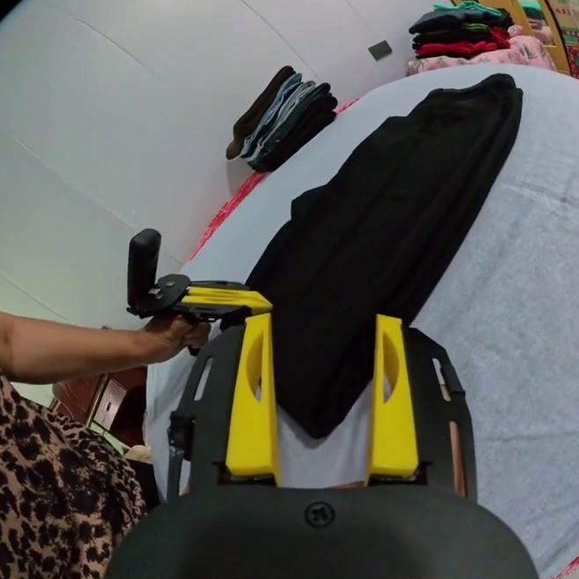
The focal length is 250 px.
point <361, 185> distance from point <329, 313> (inches) = 9.2
depth at point <398, 312> (inches) = 8.4
point <361, 185> camera depth (inches) = 14.8
point <328, 112> z-depth (inches) = 33.0
straight-line distance point <349, 419> to point <328, 112> (inches) = 40.9
point <134, 351> camera range (inches) = 14.6
